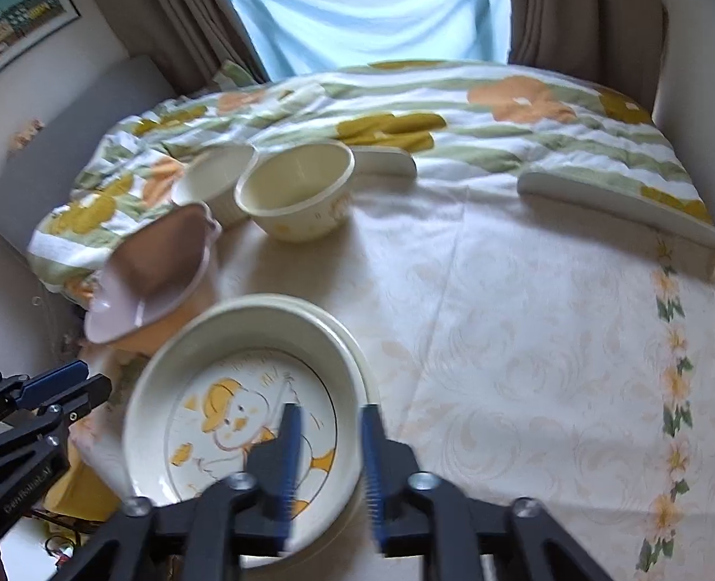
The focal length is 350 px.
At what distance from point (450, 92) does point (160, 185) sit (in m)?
0.872

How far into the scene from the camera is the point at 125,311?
30.0 cm

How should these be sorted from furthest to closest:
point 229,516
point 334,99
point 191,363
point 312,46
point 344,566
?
point 312,46
point 334,99
point 191,363
point 344,566
point 229,516

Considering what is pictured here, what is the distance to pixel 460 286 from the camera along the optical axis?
0.257m

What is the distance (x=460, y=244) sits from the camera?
0.921 ft

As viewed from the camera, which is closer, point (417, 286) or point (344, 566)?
point (344, 566)

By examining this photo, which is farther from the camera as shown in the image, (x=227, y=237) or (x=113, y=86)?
(x=113, y=86)

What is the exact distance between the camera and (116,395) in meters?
0.264

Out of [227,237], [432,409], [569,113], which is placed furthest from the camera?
[569,113]

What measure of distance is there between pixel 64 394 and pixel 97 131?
4.626 feet

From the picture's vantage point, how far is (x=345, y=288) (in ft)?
0.914

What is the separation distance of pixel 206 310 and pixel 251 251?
0.307 feet

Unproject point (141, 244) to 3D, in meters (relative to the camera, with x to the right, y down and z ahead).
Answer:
(-0.231, -0.056, 0.316)

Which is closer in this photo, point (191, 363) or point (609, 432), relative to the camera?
point (609, 432)

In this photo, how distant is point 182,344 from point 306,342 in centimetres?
9.7

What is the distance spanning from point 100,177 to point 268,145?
2.051 feet

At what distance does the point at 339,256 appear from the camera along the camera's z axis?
0.301 m

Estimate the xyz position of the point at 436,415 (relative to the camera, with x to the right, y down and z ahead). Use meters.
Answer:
(0.052, 0.078, 0.204)

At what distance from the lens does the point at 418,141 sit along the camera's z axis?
69.3 cm

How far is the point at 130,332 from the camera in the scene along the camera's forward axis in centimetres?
21.8

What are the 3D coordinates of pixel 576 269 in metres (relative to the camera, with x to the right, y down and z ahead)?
(0.184, -0.023, 0.245)

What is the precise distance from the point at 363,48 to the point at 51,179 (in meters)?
1.344

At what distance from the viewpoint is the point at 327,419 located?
0.639 feet
